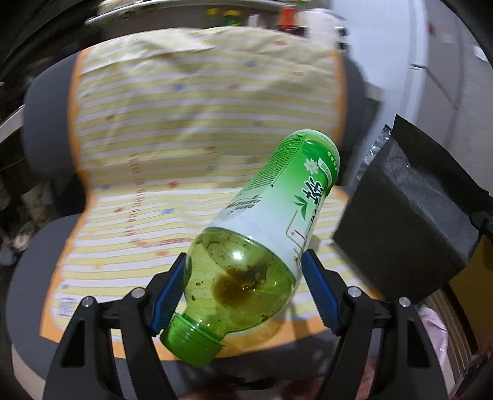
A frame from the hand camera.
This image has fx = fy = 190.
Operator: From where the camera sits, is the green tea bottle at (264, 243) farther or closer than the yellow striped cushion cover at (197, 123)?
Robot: Closer.
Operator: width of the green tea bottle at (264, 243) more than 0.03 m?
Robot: Yes.
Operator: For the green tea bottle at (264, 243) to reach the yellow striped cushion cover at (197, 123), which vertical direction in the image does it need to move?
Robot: Up.
